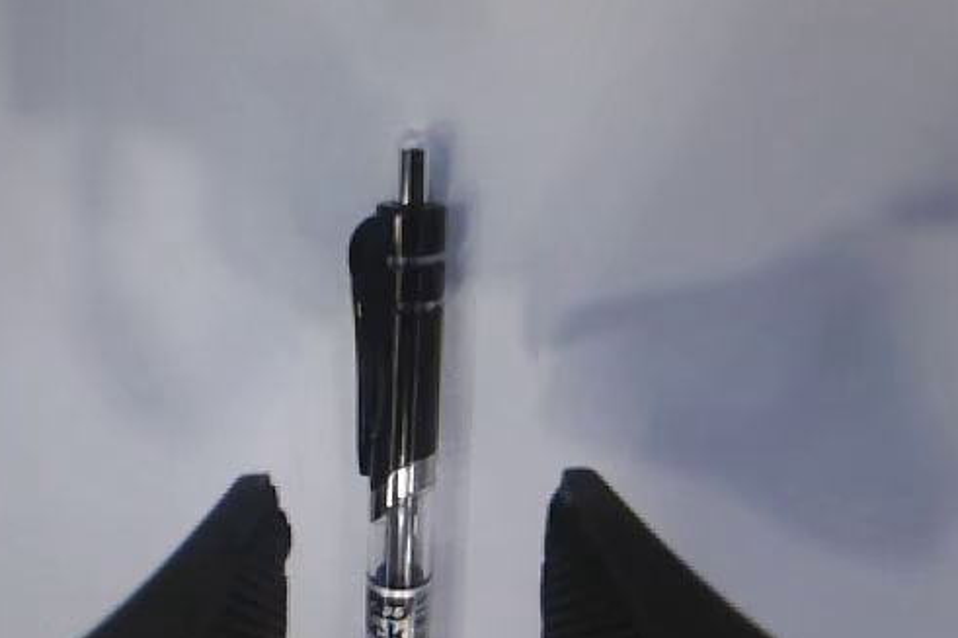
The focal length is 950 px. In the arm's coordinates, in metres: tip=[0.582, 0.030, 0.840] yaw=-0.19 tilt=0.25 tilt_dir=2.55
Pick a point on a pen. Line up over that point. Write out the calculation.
Pen: at (399, 242)
Spot straight below the gripper: (465, 360)
Error right in the image ~ -0.009 m
Error up in the image ~ 0.023 m
Image right, in the arm's axes = (cos(yaw), sin(yaw)) = (cos(-0.19), sin(-0.19)) = (0.982, -0.189)
Image up, in the arm's axes = (-sin(yaw), cos(yaw)) = (0.189, 0.982)
Move = error right * image right + error up * image up = -0.009 * (0.982, -0.189) + 0.023 * (0.189, 0.982) = (-0.004, 0.024) m
Target = tip + move = (0.582, 0.030) + (-0.004, 0.024) = (0.578, 0.054) m
Length of the move = sqrt((-0.004)**2 + 0.024**2) = 0.024 m
Lined up to begin with (within 0.02 m)? 0.024 >= 0.02, so no
